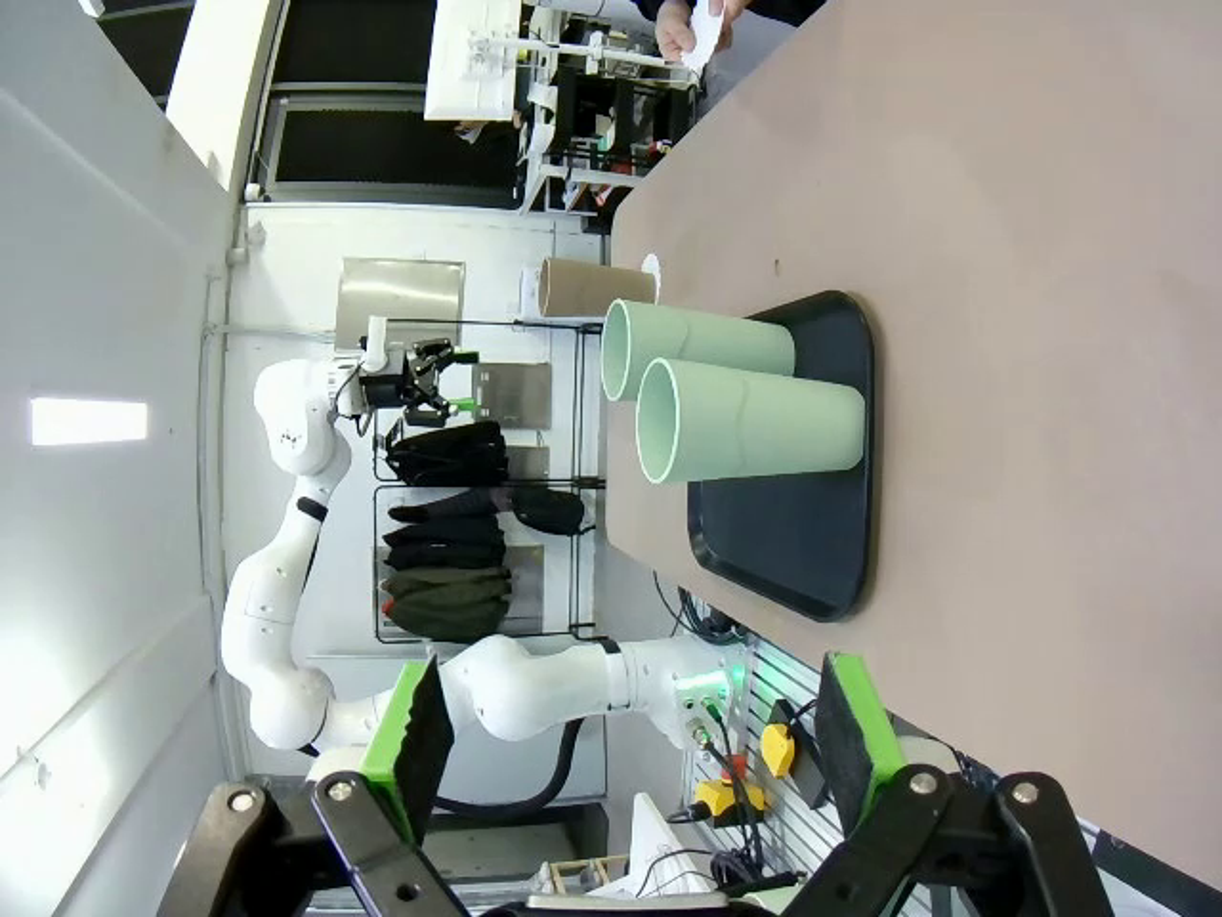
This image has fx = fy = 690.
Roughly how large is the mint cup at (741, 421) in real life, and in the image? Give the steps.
Actual size ≈ 17.0 cm
Edges: (636, 421), (863, 421)
Size in pixels = 863 - 636 = 227 px
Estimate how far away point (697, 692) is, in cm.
100.2
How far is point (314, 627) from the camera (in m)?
4.04
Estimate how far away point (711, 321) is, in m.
0.57
